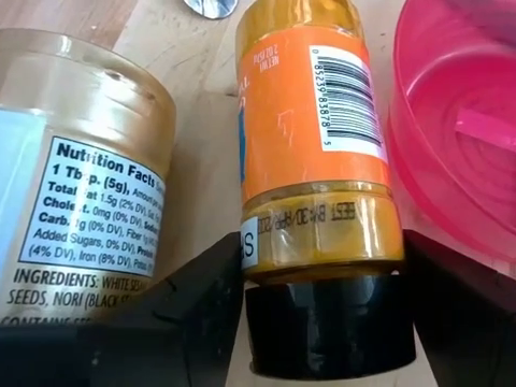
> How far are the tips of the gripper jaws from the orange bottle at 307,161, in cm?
~3.4 centimeters
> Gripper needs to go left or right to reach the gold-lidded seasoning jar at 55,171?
left
